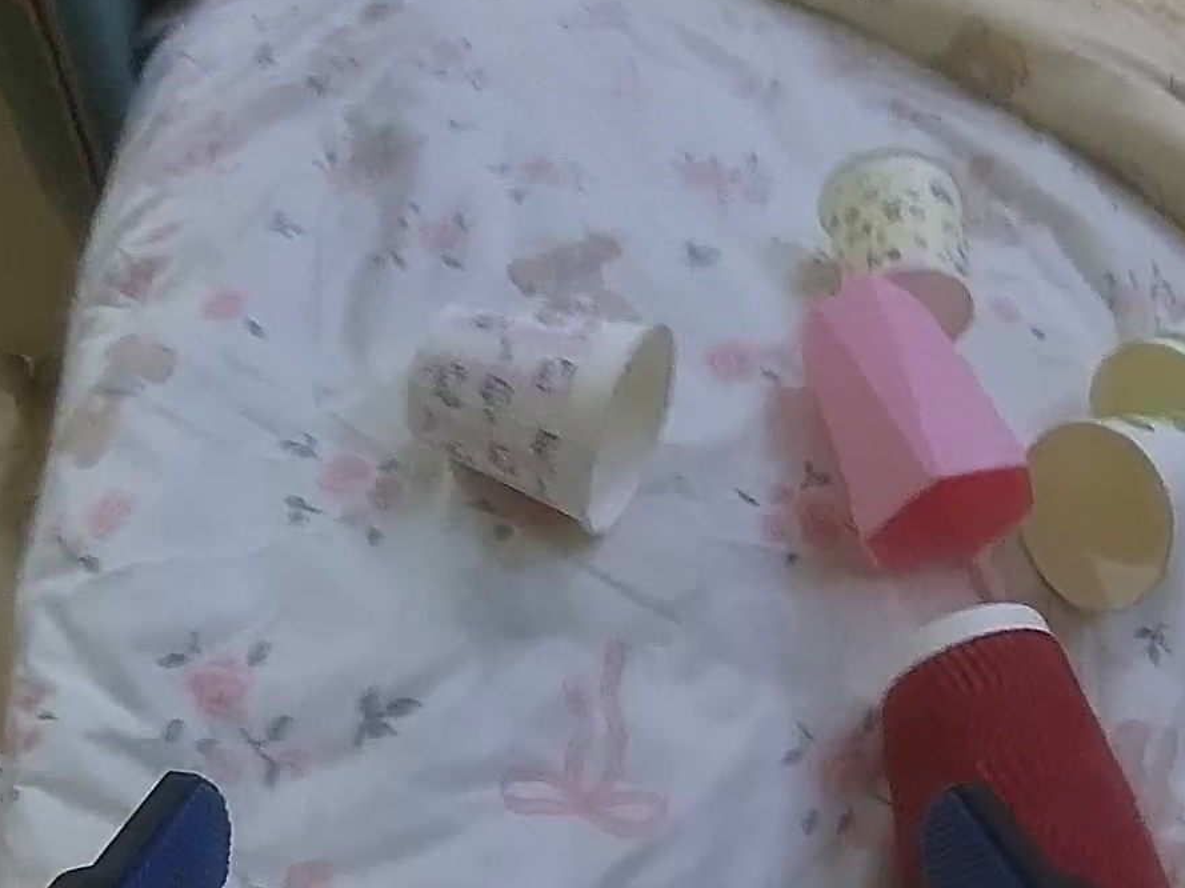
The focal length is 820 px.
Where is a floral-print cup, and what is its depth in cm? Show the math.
Position in the image: (536, 408)
Endpoints: (500, 484), (573, 311)
Apparent size = sqrt((573 - 500)^2 + (484 - 311)^2) = 188 px
Physical size: about 5.9 cm
Depth = focal length * physical size / apparent size = 820 * 5.9 / 188 = 25.7 cm
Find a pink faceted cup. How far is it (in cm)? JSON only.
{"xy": [909, 422], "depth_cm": 24.7}
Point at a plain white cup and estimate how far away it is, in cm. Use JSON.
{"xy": [1123, 502], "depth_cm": 23.8}
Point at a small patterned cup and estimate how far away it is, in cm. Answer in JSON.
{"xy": [896, 222], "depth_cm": 30.0}
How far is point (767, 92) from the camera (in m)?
0.440
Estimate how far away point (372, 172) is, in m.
0.374
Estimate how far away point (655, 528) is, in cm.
28.5
